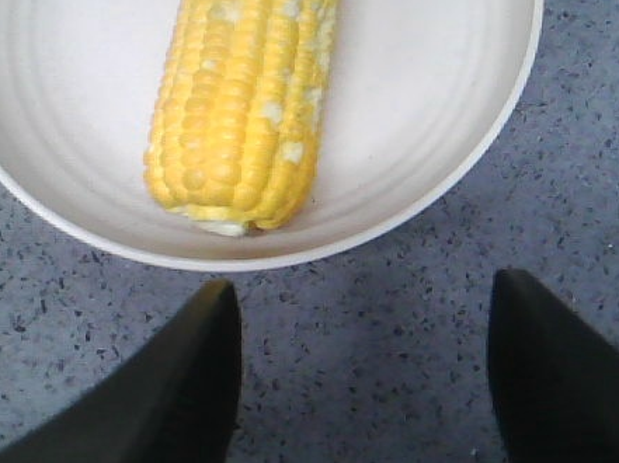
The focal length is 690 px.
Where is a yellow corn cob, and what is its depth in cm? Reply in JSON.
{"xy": [233, 142], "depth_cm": 17.9}
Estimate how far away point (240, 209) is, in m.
0.183
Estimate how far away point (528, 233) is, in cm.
22.2
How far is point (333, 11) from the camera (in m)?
0.211
